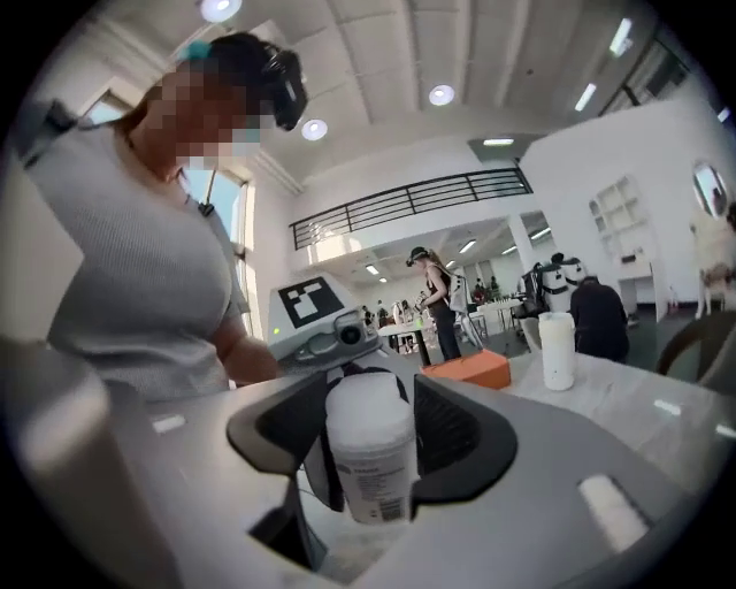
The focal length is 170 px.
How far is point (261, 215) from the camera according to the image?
10.602ft

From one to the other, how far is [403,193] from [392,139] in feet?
6.201

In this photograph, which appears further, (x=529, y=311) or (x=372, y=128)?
(x=372, y=128)

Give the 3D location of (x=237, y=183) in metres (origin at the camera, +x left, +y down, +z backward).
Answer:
(3.195, -2.482, -3.116)

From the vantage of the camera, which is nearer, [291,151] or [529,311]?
[529,311]

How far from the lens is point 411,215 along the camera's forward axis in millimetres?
3565

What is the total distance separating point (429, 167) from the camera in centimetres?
370.7

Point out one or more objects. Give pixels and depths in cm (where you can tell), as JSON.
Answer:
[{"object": "table", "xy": [644, 403]}, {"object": "orange box", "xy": [467, 372], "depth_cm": 43.9}, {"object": "white bottle", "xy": [558, 350]}]

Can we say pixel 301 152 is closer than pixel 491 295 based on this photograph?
Yes

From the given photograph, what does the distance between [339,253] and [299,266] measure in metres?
1.073

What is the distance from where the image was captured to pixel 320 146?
417.6 centimetres

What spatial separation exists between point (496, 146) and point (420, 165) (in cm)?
325.3

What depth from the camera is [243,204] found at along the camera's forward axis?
3.051m

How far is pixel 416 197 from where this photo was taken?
12.135 feet

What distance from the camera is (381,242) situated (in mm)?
3660

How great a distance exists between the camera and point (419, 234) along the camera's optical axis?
11.523 ft

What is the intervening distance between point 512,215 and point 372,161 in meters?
3.687

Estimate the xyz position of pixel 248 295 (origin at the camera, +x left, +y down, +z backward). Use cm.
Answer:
(228.2, 12.9, -281.2)
